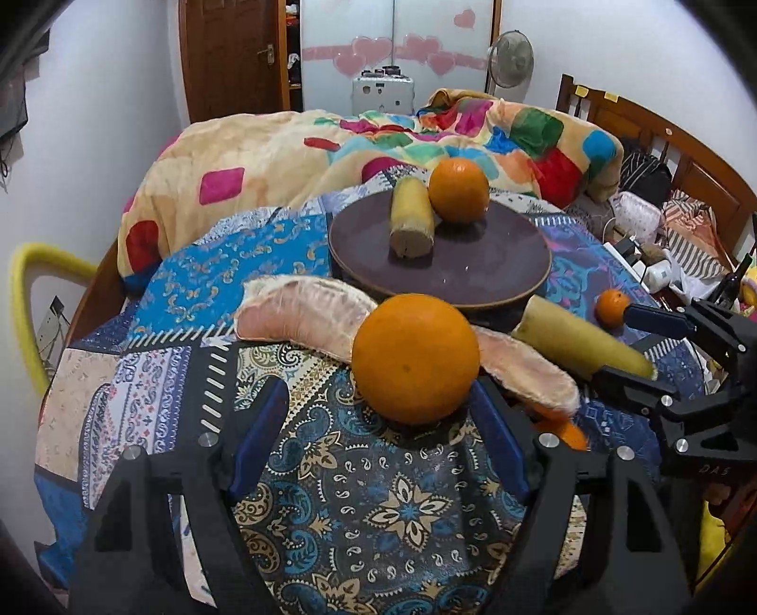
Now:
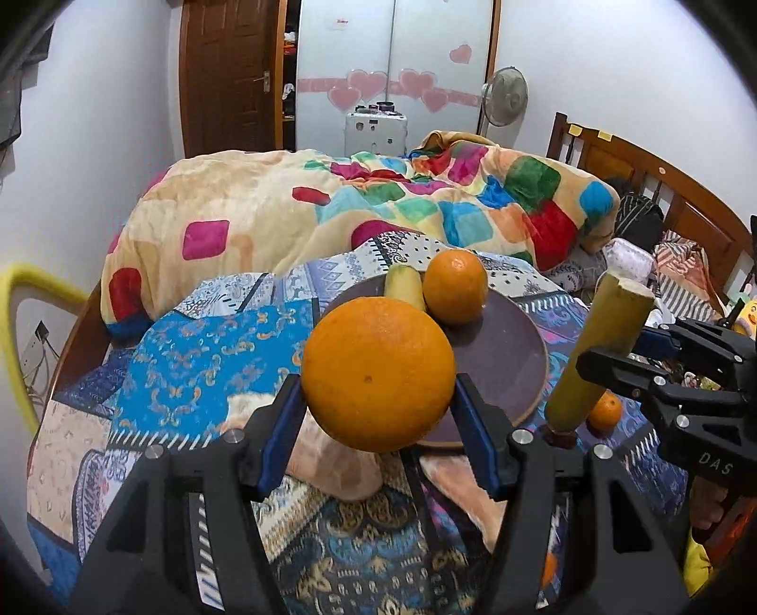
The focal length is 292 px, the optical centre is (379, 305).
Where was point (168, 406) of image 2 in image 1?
[185, 306]
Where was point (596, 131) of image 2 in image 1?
[603, 92]
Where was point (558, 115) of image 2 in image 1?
[565, 76]
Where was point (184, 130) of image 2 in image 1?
[189, 102]
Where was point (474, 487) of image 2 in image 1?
[486, 345]
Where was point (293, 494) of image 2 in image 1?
[303, 365]
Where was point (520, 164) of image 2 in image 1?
[524, 115]
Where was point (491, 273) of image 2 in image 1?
[495, 194]
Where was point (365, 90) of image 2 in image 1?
[370, 56]
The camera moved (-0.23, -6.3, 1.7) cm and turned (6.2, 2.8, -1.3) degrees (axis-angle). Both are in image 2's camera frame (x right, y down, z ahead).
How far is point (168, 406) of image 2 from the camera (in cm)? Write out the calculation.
Same point in image 1: (185, 306)
Lens distortion: too large to triangulate
Depth by eye ≈ 18.0 cm
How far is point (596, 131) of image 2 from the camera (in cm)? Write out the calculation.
Same point in image 1: (603, 92)
Lens distortion: too large to triangulate
Depth by eye ≈ 95.3 cm
